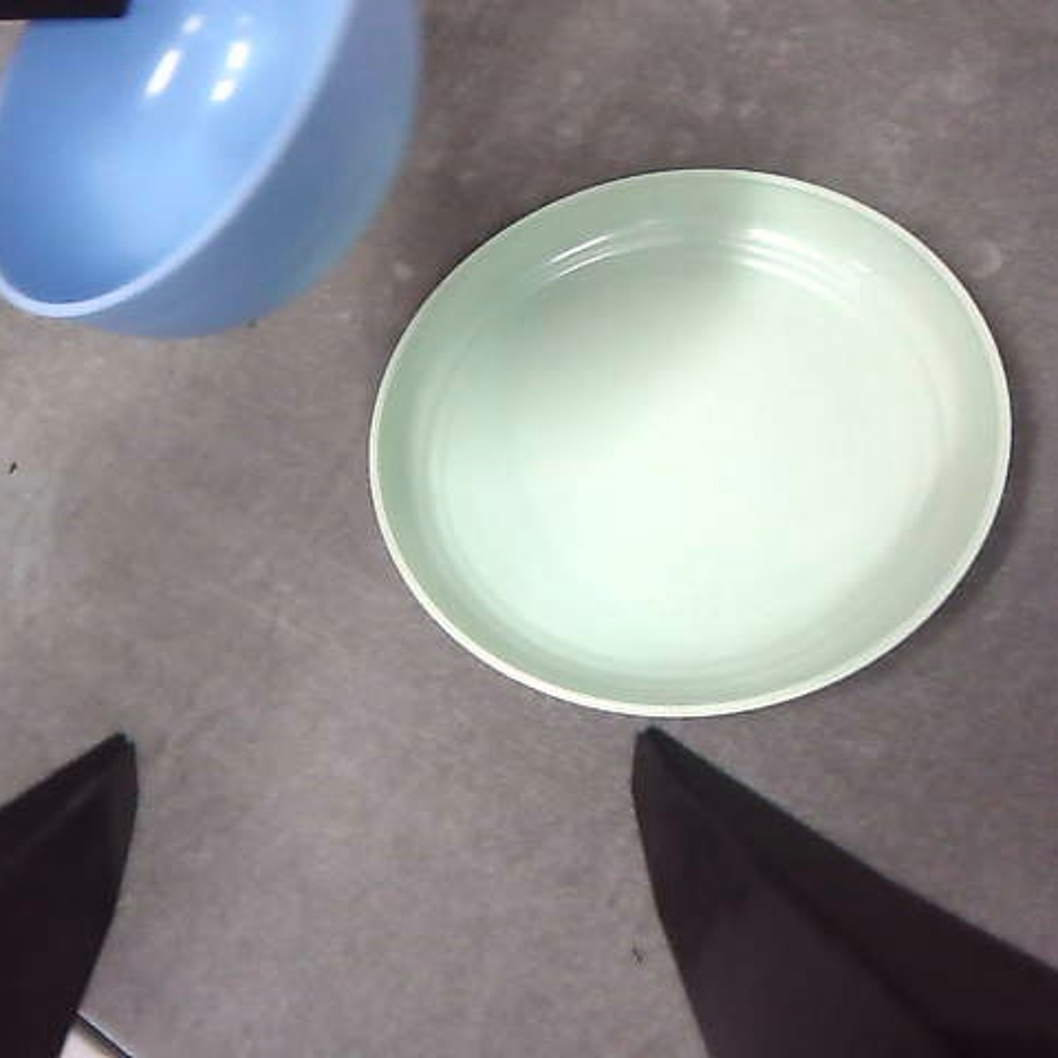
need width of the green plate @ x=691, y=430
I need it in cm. around 19.8 cm
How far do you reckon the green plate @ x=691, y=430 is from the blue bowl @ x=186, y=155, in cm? around 18.8 cm
